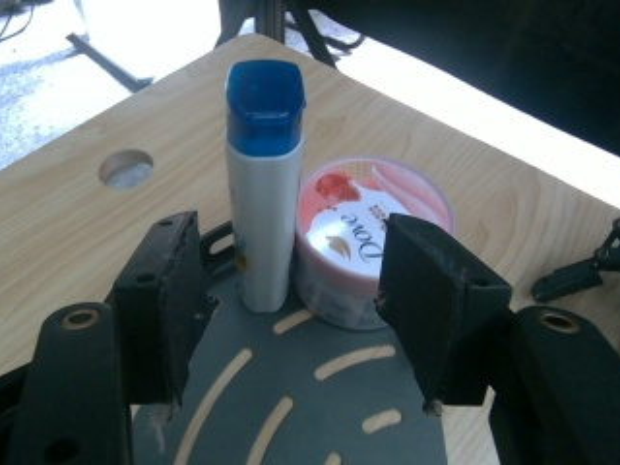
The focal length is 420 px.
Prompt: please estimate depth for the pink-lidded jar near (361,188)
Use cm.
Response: 26.5

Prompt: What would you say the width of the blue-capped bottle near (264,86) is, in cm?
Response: 3.2

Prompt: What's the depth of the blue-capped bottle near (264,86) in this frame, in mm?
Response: 170

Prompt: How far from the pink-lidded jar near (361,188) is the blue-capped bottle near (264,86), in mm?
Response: 118

